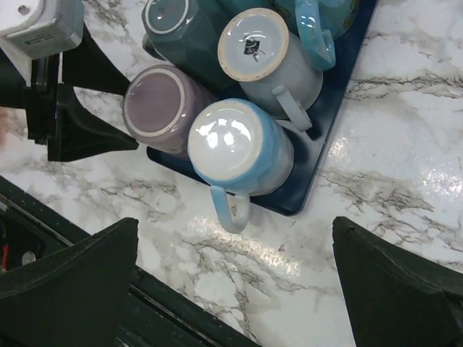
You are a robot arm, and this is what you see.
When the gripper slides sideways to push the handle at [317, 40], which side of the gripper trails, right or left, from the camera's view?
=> Left
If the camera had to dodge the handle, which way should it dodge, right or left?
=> Left
